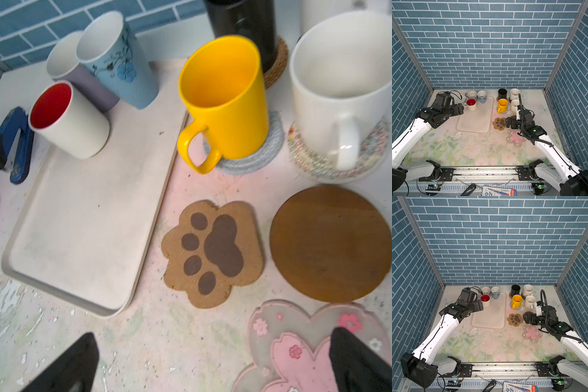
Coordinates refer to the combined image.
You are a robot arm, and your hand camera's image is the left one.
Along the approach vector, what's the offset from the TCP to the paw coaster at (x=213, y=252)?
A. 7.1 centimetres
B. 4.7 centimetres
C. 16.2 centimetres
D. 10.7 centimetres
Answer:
C
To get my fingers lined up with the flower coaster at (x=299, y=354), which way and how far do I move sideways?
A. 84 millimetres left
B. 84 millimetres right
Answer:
B
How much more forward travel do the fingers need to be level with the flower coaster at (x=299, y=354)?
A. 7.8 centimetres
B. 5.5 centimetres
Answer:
A
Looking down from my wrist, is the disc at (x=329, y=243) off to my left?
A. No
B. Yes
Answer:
A
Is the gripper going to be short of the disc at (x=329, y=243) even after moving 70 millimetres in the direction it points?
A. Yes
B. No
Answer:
A
